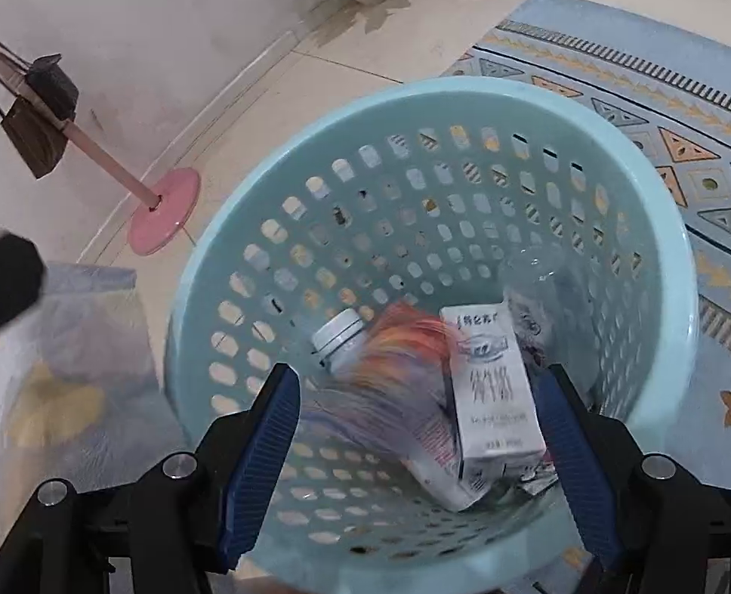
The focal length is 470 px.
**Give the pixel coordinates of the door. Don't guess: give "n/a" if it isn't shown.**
n/a

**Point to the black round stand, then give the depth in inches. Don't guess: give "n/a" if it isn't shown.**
n/a

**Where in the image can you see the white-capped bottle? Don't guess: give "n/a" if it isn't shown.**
339,334

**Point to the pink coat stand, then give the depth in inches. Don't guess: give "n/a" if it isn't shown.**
162,218, 60.3 inches

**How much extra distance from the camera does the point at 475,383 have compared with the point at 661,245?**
5.6 inches.

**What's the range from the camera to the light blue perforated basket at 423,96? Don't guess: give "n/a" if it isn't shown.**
9.7 inches.

